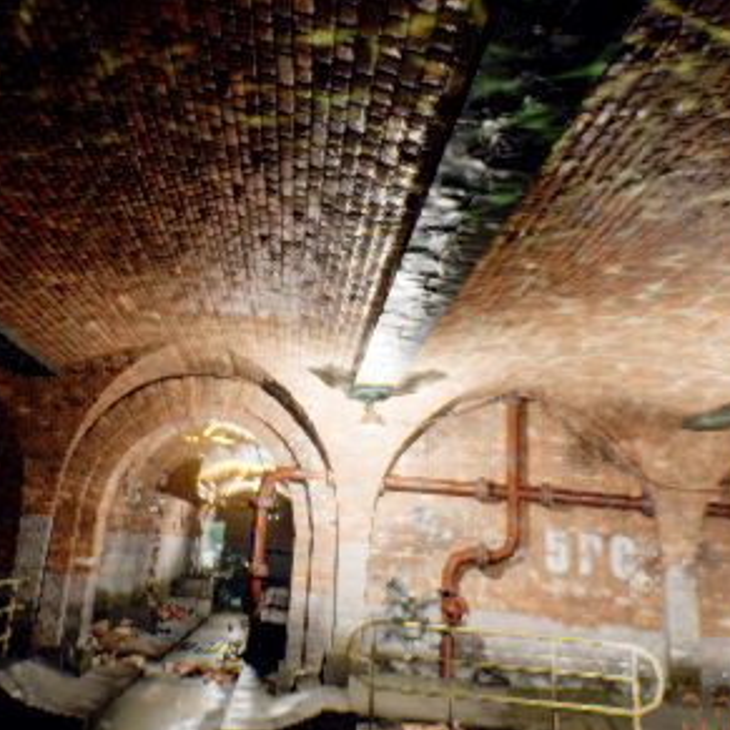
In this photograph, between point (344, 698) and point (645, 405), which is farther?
point (645, 405)

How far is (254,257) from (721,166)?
4006 mm

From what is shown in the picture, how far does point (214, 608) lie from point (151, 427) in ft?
54.6

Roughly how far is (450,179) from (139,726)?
926 cm

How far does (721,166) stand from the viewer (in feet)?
18.0

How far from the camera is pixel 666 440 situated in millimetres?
13051

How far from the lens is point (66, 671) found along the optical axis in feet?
40.2

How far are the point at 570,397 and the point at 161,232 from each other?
789cm

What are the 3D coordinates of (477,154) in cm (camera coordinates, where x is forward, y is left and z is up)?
(453, -62, 121)

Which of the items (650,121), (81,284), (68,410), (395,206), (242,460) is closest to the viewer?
(650,121)

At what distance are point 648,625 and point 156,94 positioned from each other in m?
11.6

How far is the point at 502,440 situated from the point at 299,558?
3817mm

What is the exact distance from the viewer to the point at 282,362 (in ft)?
38.8

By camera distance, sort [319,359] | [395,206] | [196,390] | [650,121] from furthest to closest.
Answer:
[196,390], [319,359], [395,206], [650,121]

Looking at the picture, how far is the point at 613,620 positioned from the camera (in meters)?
13.3

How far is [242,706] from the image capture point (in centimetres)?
1182

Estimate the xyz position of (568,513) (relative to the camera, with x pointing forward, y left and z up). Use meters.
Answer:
(13.58, -3.15, -2.26)

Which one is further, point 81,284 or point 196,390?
point 196,390

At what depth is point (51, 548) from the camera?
1257cm

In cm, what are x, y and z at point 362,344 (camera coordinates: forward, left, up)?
(960, 7, 28)

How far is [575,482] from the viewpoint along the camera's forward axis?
539 inches

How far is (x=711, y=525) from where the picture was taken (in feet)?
45.1

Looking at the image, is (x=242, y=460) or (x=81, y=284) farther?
(x=242, y=460)
